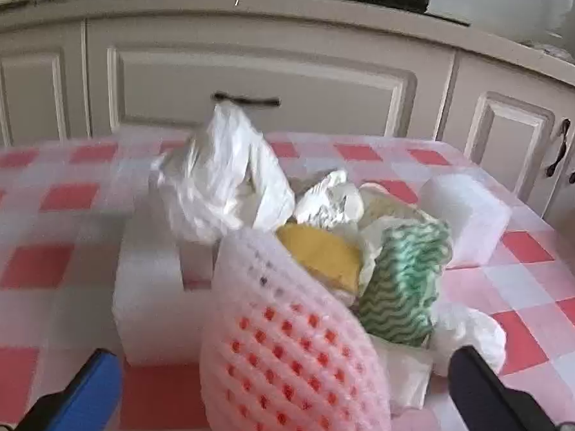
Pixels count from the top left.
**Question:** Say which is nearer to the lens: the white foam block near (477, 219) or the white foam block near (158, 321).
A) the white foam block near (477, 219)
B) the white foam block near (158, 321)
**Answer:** B

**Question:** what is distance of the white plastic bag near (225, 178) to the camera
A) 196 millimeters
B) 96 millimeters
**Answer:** A

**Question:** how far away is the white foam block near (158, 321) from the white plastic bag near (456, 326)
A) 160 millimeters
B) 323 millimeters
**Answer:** A

